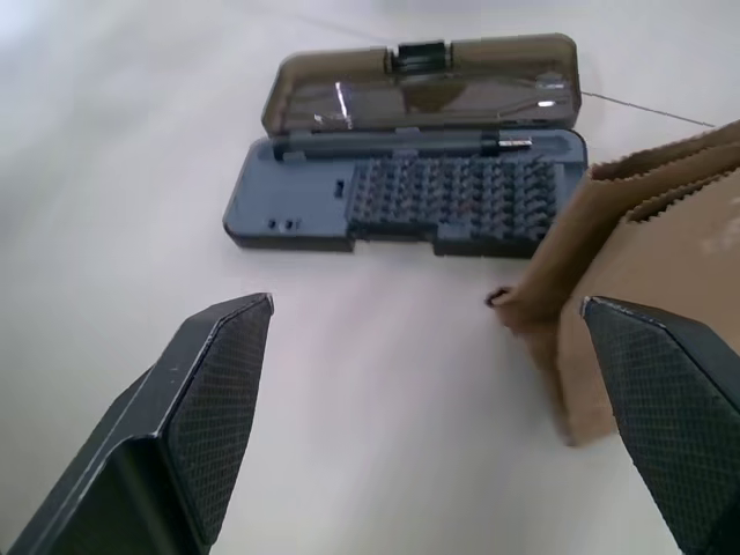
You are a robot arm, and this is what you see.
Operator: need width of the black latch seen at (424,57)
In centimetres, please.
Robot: 2 cm or so.
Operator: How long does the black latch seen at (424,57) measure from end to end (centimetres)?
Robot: Roughly 4 cm at its longest.
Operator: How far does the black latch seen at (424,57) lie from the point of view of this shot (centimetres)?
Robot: Estimated at 33 cm.
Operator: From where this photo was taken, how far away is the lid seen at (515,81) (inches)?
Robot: It's roughly 12 in from the lens.
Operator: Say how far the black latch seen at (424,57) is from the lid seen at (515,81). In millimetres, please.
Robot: Looks like 69 mm.
